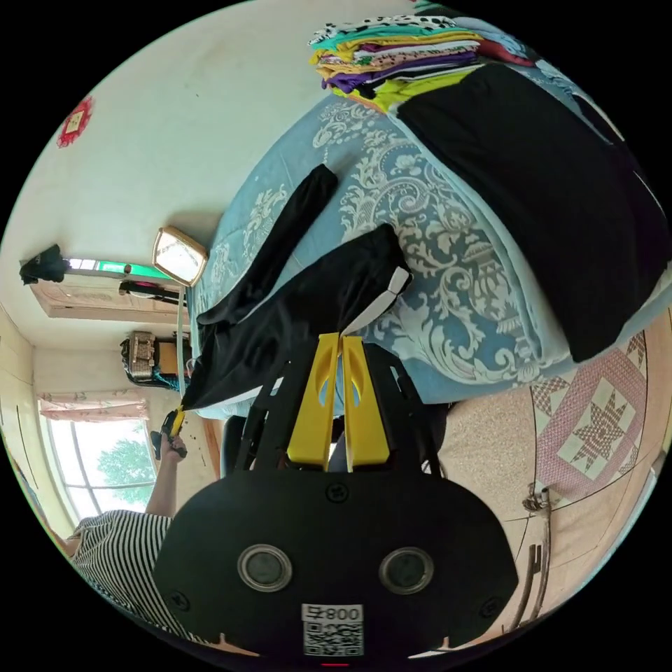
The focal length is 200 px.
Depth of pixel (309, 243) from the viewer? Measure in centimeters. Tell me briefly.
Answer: Somewhere near 32.5 cm.
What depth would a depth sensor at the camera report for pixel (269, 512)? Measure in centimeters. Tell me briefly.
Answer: Depth: 3.8 cm.
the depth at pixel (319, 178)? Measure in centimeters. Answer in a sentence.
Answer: It's roughly 27.1 cm from the lens.
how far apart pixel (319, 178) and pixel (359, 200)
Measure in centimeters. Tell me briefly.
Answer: Just about 9.5 cm.
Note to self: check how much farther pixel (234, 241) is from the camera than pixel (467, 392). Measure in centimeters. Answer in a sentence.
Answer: My estimate is 40.8 cm.
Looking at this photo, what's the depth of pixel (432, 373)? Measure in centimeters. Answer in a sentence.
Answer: It's 18.9 cm away.
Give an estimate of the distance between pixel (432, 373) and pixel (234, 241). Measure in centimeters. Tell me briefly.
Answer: Roughly 72.2 cm in a straight line.
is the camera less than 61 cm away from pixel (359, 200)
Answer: Yes.
